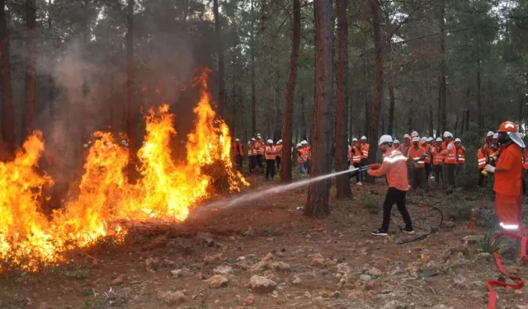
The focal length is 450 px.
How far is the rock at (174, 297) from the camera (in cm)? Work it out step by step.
Opposite edges: (159, 297), (186, 296)
Real span ≈ 30.4 cm
Span in the image = √((186 - 159)² + (297 - 296)²) = 27 px
Distance = focal length × real span / span in the image = 450 × 30.4 / 27 = 506.7 cm
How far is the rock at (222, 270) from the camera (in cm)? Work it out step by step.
Opposite edges: (213, 270), (233, 270)
Real span ≈ 26.8 cm
Span in the image = 233 - 213 = 20 px
Distance = focal length × real span / span in the image = 450 × 26.8 / 20 = 603.0 cm
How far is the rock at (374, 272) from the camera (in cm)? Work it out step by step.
Opposite edges: (367, 269), (381, 274)
Real span ≈ 18.6 cm
Span in the image = √((381 - 367)² + (274 - 269)²) = 15 px
Distance = focal length × real span / span in the image = 450 × 18.6 / 15 = 558.0 cm
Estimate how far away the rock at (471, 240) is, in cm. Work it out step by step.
Opposite edges: (461, 240), (484, 237)
Real span ≈ 36.3 cm
Span in the image = √((484 - 461)² + (240 - 237)²) = 23 px
Distance = focal length × real span / span in the image = 450 × 36.3 / 23 = 710.2 cm
